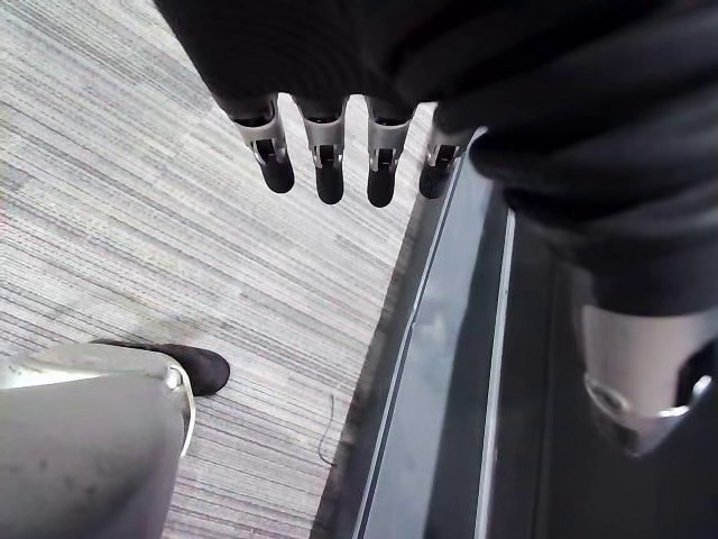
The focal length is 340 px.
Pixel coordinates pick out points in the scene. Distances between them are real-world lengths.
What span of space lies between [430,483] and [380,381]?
0.16m

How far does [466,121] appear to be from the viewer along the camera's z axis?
69 millimetres

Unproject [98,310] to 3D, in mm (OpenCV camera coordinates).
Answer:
(-378, 43, 476)

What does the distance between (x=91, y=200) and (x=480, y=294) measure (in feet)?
2.14

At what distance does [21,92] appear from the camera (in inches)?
19.53

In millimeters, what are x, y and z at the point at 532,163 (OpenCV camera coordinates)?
(31, -22, 66)

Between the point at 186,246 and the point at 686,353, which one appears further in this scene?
the point at 186,246

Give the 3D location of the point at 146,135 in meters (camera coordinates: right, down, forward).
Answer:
(-0.368, -0.238, 0.565)

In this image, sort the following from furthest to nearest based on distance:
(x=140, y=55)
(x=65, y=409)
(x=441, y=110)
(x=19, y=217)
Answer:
(x=140, y=55)
(x=19, y=217)
(x=65, y=409)
(x=441, y=110)

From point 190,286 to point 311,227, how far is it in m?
0.24

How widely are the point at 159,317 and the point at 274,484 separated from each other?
30.6 cm

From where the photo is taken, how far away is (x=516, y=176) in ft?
0.23

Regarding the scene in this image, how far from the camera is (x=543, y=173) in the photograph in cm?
6.5

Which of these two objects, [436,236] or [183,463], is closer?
[183,463]

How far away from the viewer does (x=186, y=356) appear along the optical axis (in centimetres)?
44.1

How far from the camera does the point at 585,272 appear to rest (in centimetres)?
7.4

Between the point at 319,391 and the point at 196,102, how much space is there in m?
0.56

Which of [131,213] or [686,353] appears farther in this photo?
[131,213]

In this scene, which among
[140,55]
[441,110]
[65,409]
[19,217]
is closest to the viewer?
[441,110]

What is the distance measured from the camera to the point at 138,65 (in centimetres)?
58.7

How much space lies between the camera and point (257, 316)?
1.880 feet

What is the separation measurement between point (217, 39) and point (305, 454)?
1.944 ft

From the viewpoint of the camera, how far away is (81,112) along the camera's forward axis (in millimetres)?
528
